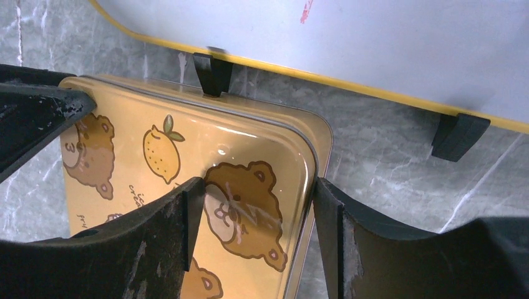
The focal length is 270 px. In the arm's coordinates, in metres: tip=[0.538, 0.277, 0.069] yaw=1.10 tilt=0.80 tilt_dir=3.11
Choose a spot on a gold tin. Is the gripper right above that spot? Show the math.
Gold tin: at (162, 135)
Spot straight below the gripper: (259, 182)
Offset right in the picture: about -0.054 m
Offset up in the picture: about 0.025 m
Picture right, in the arm's axes = (cos(yaw), sin(yaw)) = (cos(1.10), sin(1.10)) = (0.454, 0.891)
Picture up, in the arm's axes = (-sin(yaw), cos(yaw)) = (-0.891, 0.454)
Move = offset right * picture right + offset up * picture up = -0.054 * (0.454, 0.891) + 0.025 * (-0.891, 0.454) = (-0.047, -0.037) m
New position = tip + move = (0.538, 0.277) + (-0.047, -0.037) = (0.491, 0.240) m
Length of the move = sqrt((-0.047)^2 + (-0.037)^2) = 0.060 m
Lined up (within 0.02 m)? 0.060 >= 0.02, so no
